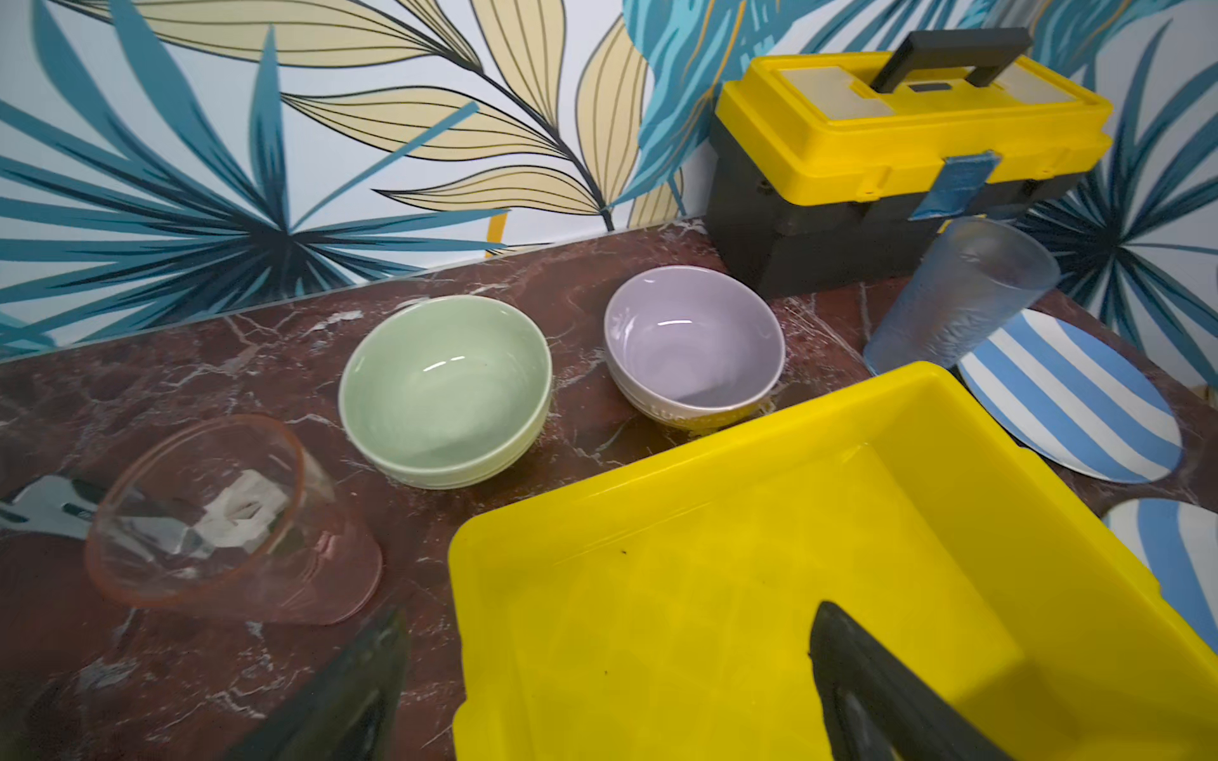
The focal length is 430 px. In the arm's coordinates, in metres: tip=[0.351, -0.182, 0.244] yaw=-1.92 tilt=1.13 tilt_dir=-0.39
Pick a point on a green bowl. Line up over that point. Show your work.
Green bowl: at (449, 387)
Spot straight below the gripper: (574, 697)
Error right in the image ≈ -0.120 m
Error up in the image ≈ 0.211 m
Image right, in the arm's axes = (cos(yaw), sin(yaw)) = (cos(-1.92), sin(-1.92)) = (-0.342, -0.940)
Image up, in the arm's axes = (-sin(yaw), cos(yaw)) = (0.940, -0.342)
Move = error right × image right + error up × image up = -0.120 × (-0.342, -0.940) + 0.211 × (0.940, -0.342) = (0.239, 0.041) m
Goal = tip + move = (0.351, -0.182) + (0.239, 0.041) = (0.590, -0.141) m
Length of the move = √(0.239² + 0.041²) = 0.242 m
Already lined up (within 0.02 m)? 0.242 ≥ 0.02, so no
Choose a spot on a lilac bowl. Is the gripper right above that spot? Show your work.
Lilac bowl: at (692, 342)
Spot straight below the gripper: (574, 697)
Error right in the image ≈ 0.105 m
Error up in the image ≈ 0.271 m
Image right, in the arm's axes = (cos(yaw), sin(yaw)) = (cos(-1.92), sin(-1.92)) = (-0.342, -0.940)
Image up, in the arm's axes = (-sin(yaw), cos(yaw)) = (0.940, -0.342)
Move = error right × image right + error up × image up = 0.105 × (-0.342, -0.940) + 0.271 × (0.940, -0.342) = (0.219, -0.191) m
Goal = tip + move = (0.351, -0.182) + (0.219, -0.191) = (0.570, -0.373) m
Length of the move = √(0.219² + (-0.191)²) = 0.291 m
Lined up (within 0.02 m)? 0.291 ≥ 0.02, so no
